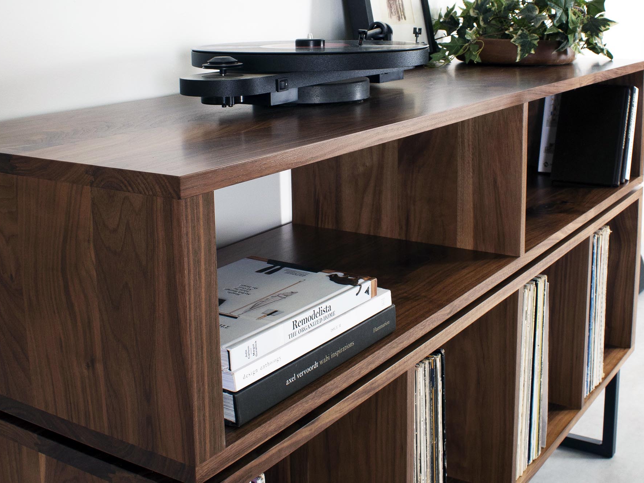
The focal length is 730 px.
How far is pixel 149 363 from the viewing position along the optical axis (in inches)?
26.4

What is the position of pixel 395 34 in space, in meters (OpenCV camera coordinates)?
(0.17, -0.48, 1.70)

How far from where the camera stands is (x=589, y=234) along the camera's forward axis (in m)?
1.52

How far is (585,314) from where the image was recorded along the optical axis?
1.68 meters

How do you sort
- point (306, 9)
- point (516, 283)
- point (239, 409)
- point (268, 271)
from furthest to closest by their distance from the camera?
point (306, 9) → point (516, 283) → point (268, 271) → point (239, 409)

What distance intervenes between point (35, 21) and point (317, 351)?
614 millimetres

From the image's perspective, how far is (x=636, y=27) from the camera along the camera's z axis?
3.27 metres

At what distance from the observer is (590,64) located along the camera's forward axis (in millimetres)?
1576

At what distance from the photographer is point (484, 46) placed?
5.40 ft

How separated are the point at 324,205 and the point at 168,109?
44 cm

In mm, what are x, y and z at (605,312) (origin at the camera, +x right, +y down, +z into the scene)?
(782, 196, 1993)

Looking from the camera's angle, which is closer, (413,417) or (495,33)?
(413,417)

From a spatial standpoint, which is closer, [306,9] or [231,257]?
[231,257]

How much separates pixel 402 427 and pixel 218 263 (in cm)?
41

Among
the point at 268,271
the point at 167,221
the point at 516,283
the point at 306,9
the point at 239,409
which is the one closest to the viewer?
the point at 167,221

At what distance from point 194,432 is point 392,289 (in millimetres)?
523

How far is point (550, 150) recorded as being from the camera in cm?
188

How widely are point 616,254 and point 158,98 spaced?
1.29m

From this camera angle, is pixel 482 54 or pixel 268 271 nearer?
pixel 268 271

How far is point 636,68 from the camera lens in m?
1.60

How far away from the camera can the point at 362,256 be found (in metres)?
1.26

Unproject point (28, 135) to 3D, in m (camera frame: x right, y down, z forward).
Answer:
(-0.33, -0.12, 0.82)

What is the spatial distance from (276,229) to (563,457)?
50.4 inches
